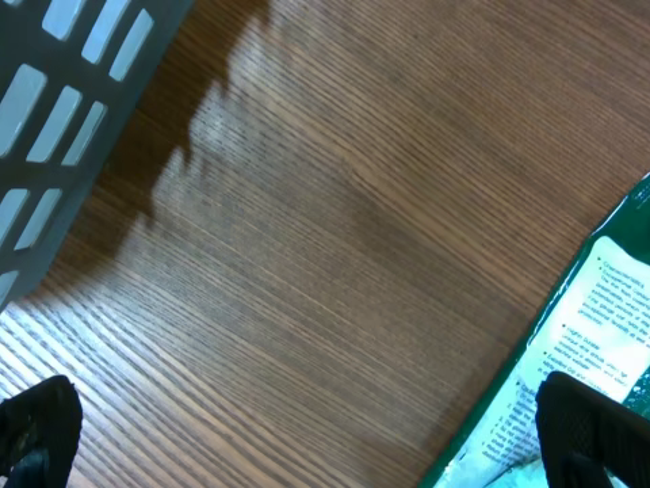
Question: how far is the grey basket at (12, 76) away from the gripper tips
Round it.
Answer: 5 inches

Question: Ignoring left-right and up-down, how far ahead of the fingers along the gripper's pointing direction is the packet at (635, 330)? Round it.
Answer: 3 inches

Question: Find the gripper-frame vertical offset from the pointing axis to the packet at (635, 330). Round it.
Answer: down: 2 inches

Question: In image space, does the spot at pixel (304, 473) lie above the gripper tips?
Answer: no

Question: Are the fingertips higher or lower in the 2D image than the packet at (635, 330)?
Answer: lower

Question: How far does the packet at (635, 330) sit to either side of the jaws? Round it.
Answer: right: 6 inches

